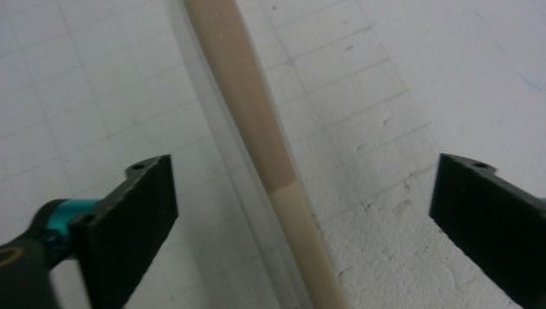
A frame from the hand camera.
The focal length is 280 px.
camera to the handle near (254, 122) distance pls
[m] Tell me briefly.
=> The handle near (254, 122) appears at a camera distance of 0.128m.
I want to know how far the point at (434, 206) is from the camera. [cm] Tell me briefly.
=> Looking through the camera, the point at (434, 206) is about 9.0cm away.
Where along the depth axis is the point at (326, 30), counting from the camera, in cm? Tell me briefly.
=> Looking through the camera, the point at (326, 30) is about 14.0cm away.
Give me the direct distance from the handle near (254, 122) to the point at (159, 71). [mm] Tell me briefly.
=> A straight line from the handle near (254, 122) to the point at (159, 71) would be 52mm long.
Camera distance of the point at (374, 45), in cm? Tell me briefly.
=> The camera sees the point at (374, 45) at a depth of 14.1cm.
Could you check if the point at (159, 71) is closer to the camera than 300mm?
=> Yes.
